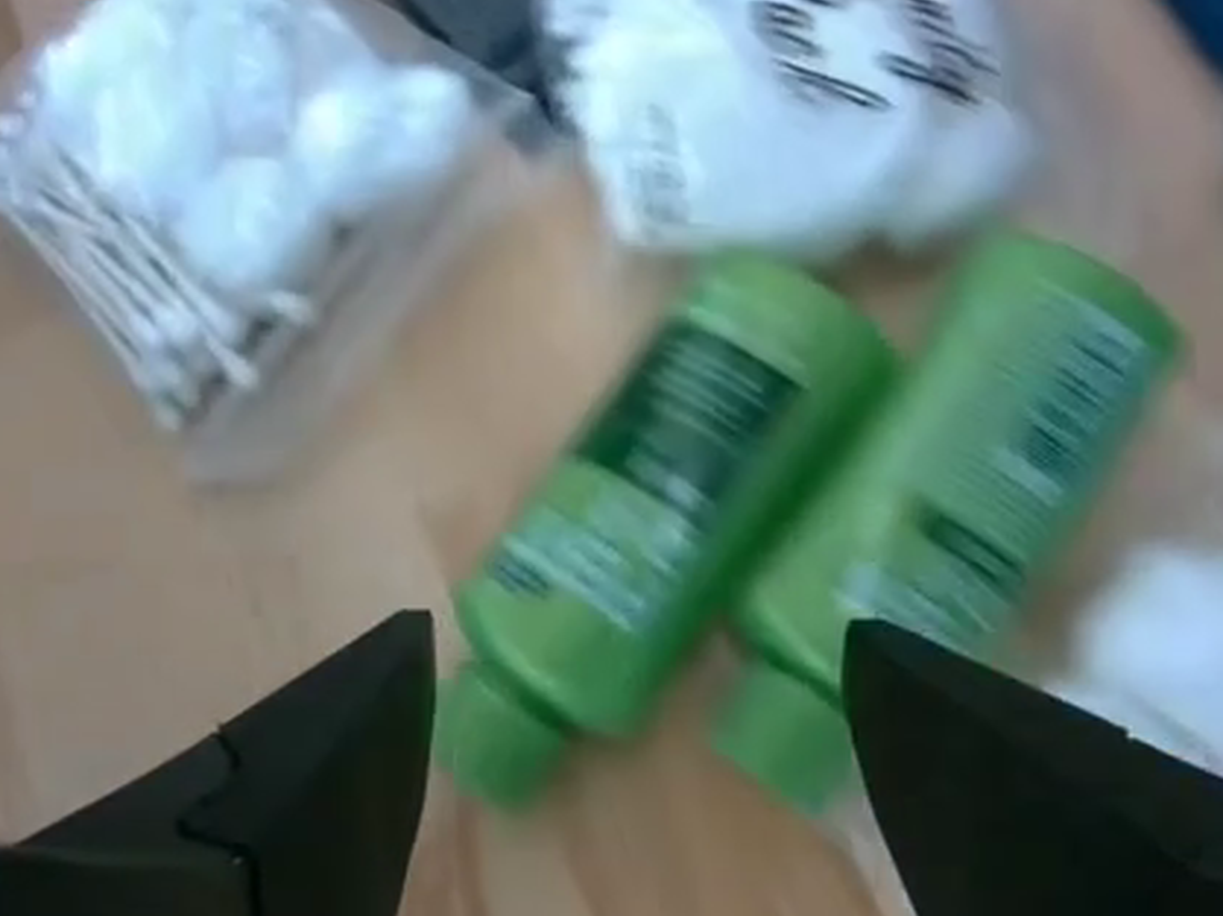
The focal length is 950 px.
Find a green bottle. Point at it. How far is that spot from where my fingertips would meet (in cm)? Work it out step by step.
Where the fingertips would meet: pixel (643, 654), depth ≈ 11.0 cm
Green bottle: pixel (601, 583), depth ≈ 14.3 cm
Forward = object depth − fingertip depth = 14.3 − 11.0 = 3.3 cm
Right of the fingertips ≈ -0.3 cm
Down from the fingertips ≈ -0.5 cm
Total distance = √(forward² + right² + down²) = √(3.3² + (-0.3)² + (-0.5)²) = 3.4 cm
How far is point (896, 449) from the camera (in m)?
0.14
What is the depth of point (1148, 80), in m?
0.18
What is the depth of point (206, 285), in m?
0.18
